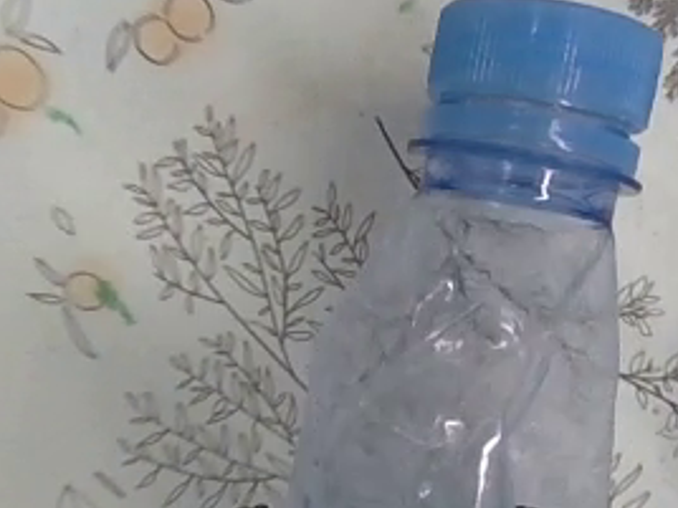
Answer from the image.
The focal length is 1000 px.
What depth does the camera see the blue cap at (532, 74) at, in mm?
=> It's about 127 millimetres away.
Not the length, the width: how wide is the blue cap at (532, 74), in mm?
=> Close to 19 millimetres.
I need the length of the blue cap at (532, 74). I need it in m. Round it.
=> It's 0.03 metres long.
